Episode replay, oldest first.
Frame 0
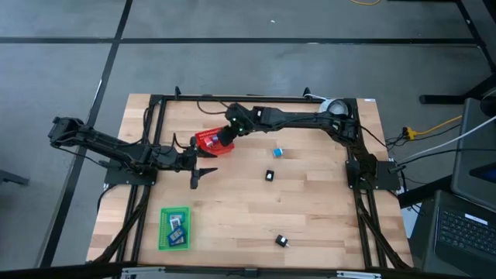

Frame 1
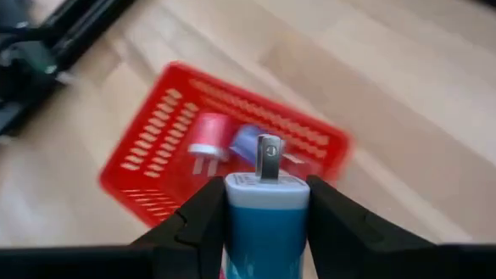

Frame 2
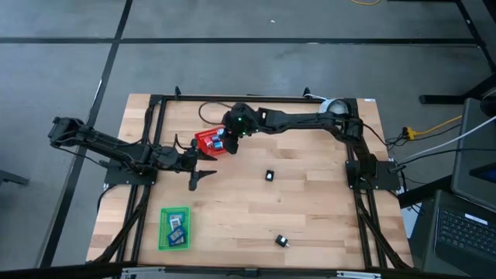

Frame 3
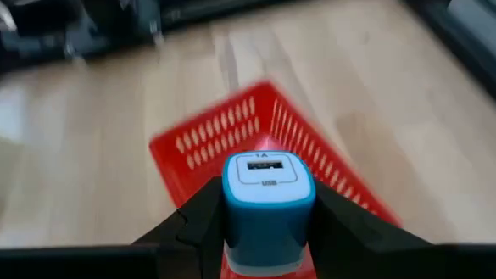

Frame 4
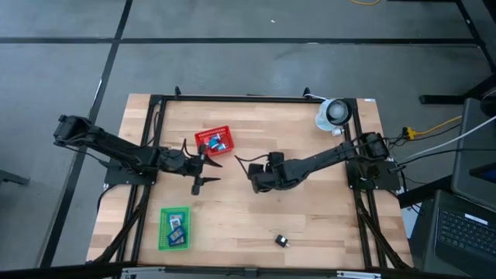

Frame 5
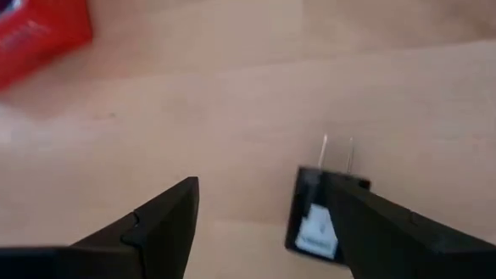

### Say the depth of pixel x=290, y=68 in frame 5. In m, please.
0.161

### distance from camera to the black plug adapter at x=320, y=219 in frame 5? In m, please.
0.115

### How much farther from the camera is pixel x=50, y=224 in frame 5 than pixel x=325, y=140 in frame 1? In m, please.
0.029

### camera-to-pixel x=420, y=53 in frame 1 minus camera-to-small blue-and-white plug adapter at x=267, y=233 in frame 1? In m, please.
0.139

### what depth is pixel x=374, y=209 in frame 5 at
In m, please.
0.077

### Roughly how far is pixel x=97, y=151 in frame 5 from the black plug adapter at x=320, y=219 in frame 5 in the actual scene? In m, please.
0.164

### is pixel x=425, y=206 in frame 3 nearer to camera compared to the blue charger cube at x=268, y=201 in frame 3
no

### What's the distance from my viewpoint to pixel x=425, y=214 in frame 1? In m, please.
0.191

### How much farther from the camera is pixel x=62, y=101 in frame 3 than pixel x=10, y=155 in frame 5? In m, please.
0.098

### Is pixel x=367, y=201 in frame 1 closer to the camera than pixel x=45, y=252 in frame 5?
no

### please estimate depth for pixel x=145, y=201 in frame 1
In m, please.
0.201

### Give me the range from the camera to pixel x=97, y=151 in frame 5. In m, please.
0.197

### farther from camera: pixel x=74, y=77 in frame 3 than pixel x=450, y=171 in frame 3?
yes

